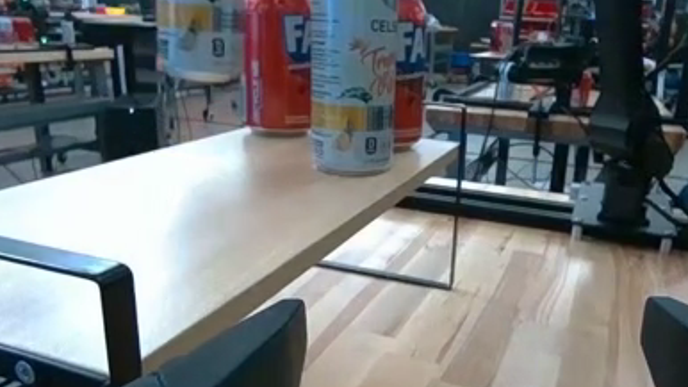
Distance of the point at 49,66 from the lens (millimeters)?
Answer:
3620 millimeters
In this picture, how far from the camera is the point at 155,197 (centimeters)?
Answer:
34.8 centimeters
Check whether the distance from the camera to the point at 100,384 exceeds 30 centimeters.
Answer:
No
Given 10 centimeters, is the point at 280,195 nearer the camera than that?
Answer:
No
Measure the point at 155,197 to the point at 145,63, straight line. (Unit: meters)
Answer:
3.858 meters
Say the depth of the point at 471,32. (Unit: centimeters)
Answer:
414.7 centimeters
